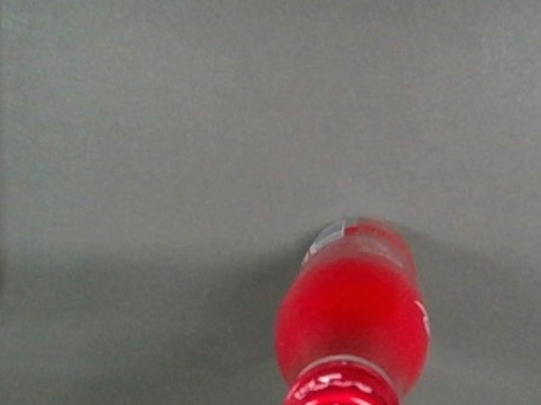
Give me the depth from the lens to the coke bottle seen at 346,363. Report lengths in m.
0.16 metres
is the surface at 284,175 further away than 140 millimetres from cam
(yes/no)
yes
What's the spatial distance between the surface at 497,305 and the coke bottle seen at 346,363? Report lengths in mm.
188 millimetres
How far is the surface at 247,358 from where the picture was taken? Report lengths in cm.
34 centimetres
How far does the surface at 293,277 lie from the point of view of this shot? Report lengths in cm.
34 centimetres
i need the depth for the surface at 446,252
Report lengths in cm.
32 centimetres
